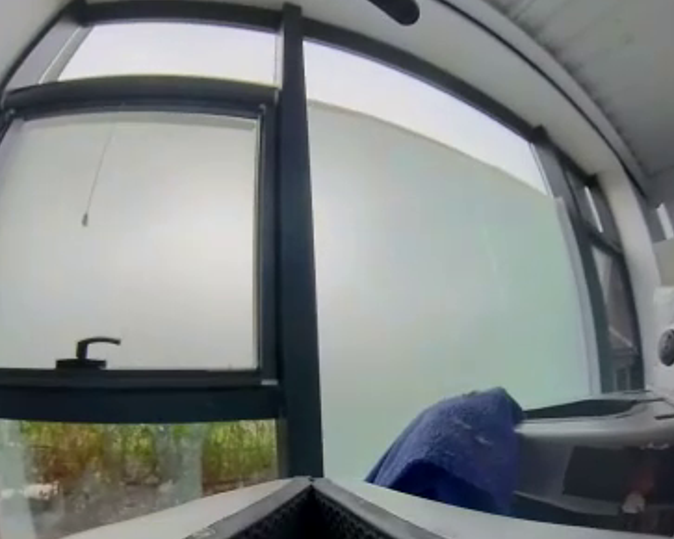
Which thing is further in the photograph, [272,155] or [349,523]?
[272,155]

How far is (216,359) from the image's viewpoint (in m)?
0.516

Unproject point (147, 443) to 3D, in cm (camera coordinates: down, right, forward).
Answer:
(36.0, -41.2, 44.3)

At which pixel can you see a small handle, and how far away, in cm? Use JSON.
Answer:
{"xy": [88, 352], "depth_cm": 41.5}

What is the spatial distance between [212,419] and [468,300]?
0.787 meters

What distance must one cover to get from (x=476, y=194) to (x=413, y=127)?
0.341m

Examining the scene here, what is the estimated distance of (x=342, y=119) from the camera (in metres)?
0.913

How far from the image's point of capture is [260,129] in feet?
2.461

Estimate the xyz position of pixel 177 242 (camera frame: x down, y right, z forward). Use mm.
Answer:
(-73, -349, 574)

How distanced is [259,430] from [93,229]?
59.4 cm

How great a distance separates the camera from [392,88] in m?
1.121

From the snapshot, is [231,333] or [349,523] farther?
[231,333]

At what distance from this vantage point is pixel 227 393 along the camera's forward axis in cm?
46.7

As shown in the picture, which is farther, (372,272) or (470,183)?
(470,183)

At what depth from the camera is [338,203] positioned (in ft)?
2.527

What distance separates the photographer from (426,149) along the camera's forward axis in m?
1.033

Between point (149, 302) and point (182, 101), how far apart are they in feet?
1.821

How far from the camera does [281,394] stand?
497 mm
